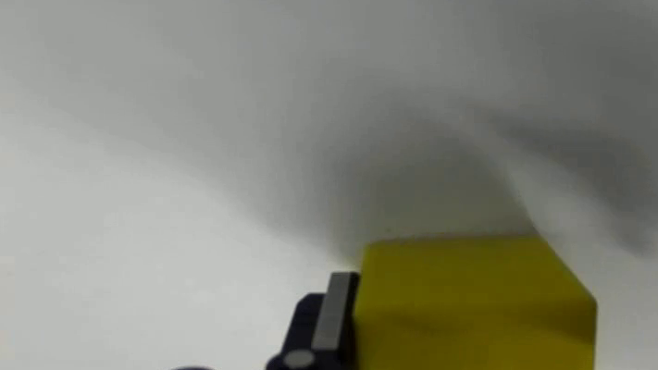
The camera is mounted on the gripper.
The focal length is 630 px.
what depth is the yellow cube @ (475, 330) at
13.0 cm
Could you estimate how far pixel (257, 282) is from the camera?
18.1 cm
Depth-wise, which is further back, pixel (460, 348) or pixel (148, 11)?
pixel (148, 11)
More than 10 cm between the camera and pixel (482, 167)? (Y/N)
Y
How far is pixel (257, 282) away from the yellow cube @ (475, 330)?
7.2 cm
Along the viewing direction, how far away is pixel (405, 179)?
17.2 cm
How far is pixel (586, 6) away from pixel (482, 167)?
4.9 cm
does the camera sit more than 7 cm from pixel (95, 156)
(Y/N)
Y
